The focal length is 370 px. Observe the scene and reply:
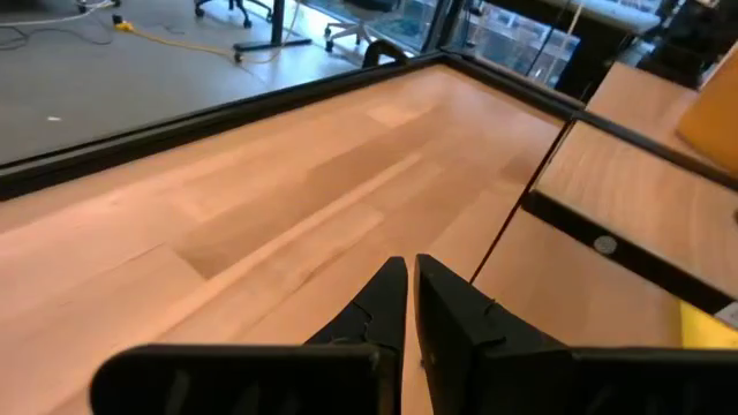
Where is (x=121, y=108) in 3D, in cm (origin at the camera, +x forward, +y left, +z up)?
(170.3, 115.4, 47.5)

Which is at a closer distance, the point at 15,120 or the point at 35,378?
the point at 35,378

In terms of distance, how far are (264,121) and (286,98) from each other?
0.045 meters

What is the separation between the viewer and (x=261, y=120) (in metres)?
0.424

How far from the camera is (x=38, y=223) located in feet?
0.828

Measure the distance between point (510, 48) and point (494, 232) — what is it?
941mm

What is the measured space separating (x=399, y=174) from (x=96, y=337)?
29.2cm

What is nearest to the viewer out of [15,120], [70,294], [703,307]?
[703,307]

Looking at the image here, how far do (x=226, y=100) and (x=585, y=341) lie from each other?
2.037 meters

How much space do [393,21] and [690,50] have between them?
9.535 ft

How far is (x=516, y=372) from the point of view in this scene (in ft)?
0.141

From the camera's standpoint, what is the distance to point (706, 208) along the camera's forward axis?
6.85 inches

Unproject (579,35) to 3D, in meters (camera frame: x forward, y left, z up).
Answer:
(0.919, -0.516, 0.440)

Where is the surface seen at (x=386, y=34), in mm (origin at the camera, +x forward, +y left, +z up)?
(3092, -122, 1481)

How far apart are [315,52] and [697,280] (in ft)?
9.706

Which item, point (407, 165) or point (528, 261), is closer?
point (528, 261)

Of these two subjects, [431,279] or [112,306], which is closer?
[431,279]

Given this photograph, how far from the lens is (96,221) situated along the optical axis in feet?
0.867

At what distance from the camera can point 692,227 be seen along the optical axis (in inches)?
6.15

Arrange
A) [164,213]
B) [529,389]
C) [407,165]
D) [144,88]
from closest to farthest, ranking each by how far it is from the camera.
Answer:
1. [529,389]
2. [164,213]
3. [407,165]
4. [144,88]

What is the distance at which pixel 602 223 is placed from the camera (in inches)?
5.57

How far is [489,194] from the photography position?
0.418 meters

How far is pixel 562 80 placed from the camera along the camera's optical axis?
97.8 cm
